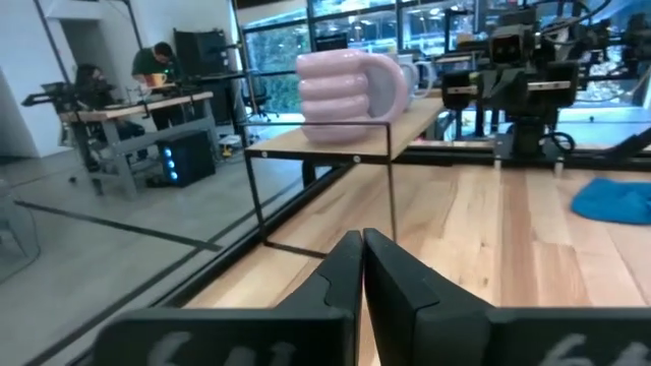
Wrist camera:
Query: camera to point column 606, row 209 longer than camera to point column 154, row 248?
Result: No
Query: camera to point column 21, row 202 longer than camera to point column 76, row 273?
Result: Yes
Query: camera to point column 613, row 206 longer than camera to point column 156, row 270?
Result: No
